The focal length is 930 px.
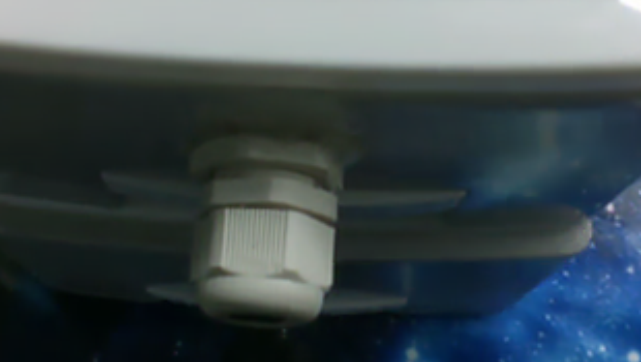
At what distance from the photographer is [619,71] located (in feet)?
0.508

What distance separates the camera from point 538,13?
155mm

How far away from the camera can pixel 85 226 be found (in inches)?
8.33

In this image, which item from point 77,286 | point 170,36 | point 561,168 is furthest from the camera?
point 77,286

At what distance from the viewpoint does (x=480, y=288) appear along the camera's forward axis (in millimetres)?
285

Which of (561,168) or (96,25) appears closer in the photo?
(96,25)

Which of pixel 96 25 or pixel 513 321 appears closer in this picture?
pixel 96 25

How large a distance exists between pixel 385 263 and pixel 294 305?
0.104 meters

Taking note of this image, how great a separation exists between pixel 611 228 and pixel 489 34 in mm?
217

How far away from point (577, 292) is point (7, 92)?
0.240 metres

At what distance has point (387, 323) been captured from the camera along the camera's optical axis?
34.1 cm

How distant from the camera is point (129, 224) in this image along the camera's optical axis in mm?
215

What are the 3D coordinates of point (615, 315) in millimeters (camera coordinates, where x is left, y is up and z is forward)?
(-105, -48, 342)

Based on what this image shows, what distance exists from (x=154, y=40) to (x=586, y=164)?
98 millimetres

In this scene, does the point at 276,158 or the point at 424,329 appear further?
the point at 424,329

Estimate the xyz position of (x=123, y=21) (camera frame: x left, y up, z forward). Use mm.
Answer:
(32, 26, 151)

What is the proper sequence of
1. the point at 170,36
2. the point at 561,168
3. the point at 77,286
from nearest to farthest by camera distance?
the point at 170,36
the point at 561,168
the point at 77,286

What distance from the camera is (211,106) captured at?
15.6 cm

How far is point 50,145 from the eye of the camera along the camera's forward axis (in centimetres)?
17.9

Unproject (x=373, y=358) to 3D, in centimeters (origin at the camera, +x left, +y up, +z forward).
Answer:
(-1.9, -6.3, 33.7)

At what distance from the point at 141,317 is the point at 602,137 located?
0.686 ft

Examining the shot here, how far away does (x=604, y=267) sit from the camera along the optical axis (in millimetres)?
347
